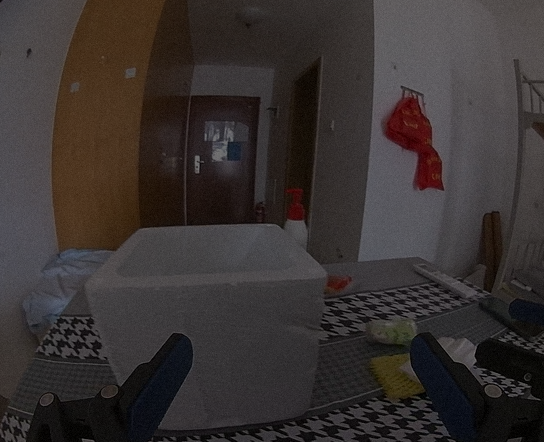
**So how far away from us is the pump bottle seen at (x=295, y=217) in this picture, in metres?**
0.45 m.

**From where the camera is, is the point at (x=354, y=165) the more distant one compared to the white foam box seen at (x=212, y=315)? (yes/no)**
Yes.

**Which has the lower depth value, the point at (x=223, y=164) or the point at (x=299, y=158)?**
The point at (x=299, y=158).

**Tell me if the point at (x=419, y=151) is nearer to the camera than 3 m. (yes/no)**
Yes.

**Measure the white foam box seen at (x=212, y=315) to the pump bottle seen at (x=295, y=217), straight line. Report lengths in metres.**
0.30 m.

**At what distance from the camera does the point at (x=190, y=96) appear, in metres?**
3.52 m.

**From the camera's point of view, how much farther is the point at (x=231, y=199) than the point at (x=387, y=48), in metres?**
2.66 m.

